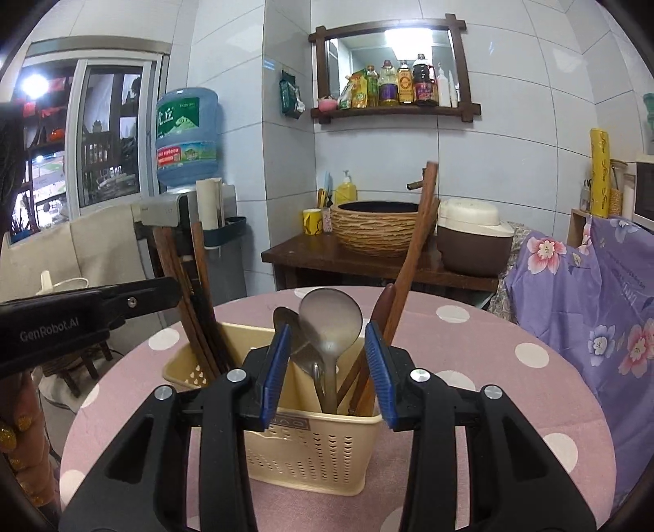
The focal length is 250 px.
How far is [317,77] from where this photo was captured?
38.97 inches

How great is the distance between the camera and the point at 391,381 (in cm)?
7.7

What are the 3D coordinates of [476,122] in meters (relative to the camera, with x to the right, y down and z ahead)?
(0.635, -0.601, 0.807)

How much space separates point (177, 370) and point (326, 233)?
98.2 centimetres

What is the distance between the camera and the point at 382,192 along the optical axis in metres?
1.096

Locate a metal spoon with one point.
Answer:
[331,318]

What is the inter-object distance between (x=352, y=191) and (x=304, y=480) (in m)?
1.092

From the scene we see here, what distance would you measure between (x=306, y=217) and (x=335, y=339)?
98.7cm

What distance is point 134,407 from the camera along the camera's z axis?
230mm

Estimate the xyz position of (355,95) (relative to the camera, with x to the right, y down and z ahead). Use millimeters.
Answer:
(120, -726, 905)

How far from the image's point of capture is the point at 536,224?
2.710 ft

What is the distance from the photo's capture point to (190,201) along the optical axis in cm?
73.7

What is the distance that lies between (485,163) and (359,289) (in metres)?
0.821

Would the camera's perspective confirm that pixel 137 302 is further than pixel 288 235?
No

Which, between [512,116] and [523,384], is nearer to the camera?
[523,384]

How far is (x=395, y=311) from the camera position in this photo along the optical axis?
0.140 meters

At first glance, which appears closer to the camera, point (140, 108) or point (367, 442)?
point (367, 442)

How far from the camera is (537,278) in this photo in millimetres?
501

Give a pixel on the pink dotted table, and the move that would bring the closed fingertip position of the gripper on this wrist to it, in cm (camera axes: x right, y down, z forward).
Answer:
(469, 340), offset (24.1, 9.3, 23.7)
